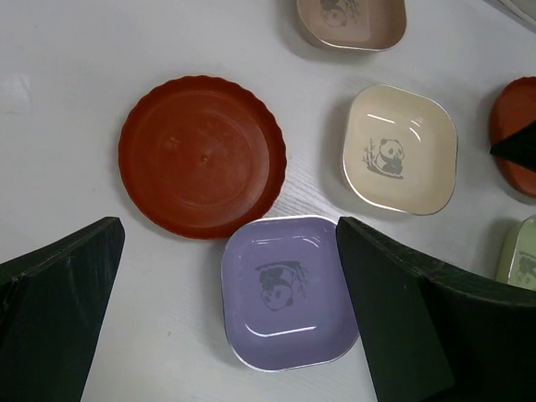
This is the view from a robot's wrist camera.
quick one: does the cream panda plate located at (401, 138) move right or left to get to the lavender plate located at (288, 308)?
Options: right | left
left
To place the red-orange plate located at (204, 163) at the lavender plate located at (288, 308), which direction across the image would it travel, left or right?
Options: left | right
right
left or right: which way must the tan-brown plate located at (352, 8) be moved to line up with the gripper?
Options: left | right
left
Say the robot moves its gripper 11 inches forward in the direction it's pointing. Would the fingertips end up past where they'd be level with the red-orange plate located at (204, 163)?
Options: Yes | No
Yes
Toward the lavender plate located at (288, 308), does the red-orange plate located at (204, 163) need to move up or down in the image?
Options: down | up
down
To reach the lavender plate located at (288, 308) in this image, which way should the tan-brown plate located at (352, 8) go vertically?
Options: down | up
down
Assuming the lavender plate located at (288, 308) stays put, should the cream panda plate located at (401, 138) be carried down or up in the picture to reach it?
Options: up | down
down
